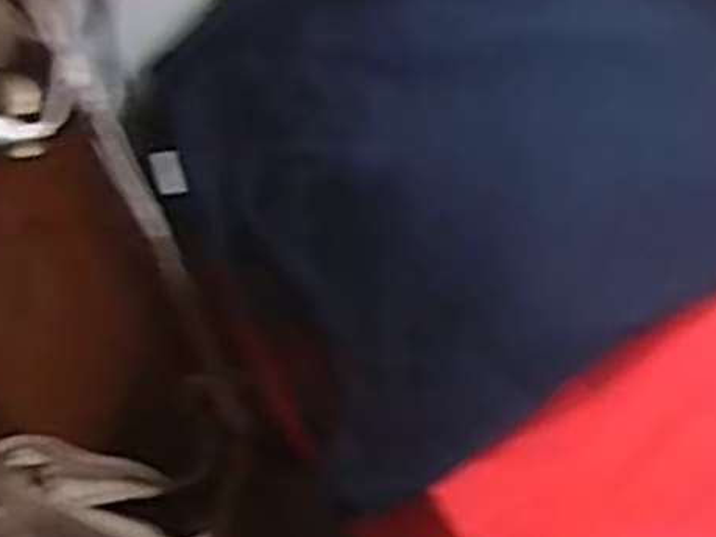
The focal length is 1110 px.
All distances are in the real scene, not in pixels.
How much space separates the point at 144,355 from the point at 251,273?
17.9cm

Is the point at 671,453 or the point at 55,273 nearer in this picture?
the point at 671,453

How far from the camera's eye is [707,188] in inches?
26.82

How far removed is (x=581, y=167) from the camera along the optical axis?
659 millimetres

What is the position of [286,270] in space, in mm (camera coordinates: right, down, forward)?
(-46, 1, 762)

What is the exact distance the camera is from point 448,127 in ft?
2.235

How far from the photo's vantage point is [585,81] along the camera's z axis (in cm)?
66.9

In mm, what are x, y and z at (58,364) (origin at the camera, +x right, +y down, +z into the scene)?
(-232, 75, 924)

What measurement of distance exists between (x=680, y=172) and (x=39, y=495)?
1.633 ft

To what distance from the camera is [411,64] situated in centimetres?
69.5

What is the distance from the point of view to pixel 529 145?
66.1 cm

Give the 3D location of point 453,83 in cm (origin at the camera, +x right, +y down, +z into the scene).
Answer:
(5.9, -11.5, 68.5)

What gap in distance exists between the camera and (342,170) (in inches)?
27.75

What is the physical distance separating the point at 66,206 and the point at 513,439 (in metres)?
0.362

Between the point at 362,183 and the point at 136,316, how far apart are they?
0.896 ft

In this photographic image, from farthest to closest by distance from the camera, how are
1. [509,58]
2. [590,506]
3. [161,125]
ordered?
[161,125], [509,58], [590,506]

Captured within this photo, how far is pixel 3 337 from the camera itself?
35.25 inches

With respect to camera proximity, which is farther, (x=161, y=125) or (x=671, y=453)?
(x=161, y=125)

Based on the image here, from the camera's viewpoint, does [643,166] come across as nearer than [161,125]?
Yes

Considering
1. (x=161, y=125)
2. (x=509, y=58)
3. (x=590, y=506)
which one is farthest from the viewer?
(x=161, y=125)

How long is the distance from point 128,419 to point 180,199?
0.816 ft

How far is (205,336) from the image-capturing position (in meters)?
0.884

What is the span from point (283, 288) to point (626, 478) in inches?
10.85
